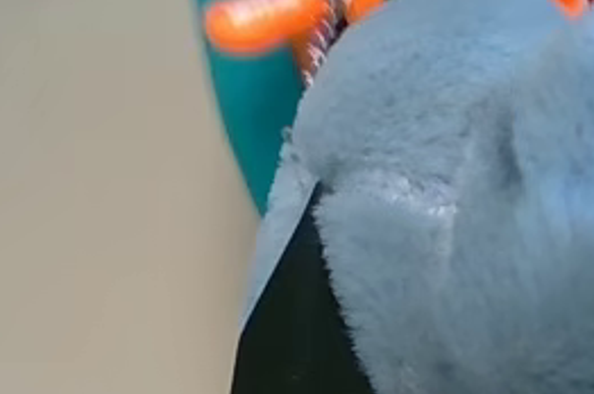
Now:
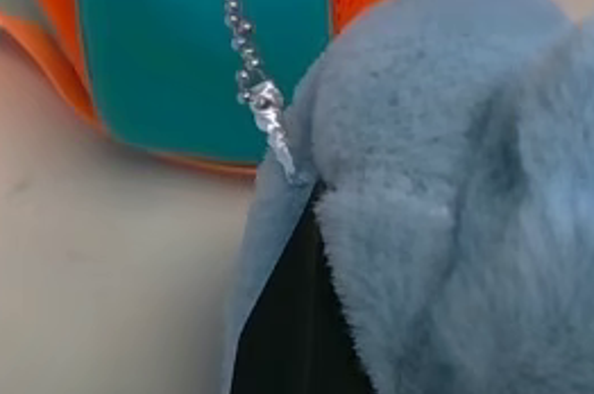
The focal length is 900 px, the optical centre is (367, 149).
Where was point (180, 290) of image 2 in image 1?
out of view
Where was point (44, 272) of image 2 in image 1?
out of view
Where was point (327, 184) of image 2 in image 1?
on the gripper
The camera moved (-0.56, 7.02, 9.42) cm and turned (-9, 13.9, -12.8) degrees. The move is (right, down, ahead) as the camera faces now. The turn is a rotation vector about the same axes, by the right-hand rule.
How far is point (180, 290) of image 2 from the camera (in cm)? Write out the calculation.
In image 1: out of view, so can't triangulate
Depth by eye ≈ 22.5 cm
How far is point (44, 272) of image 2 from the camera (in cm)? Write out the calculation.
In image 1: out of view, so can't triangulate
Depth by eye ≈ 22.5 cm
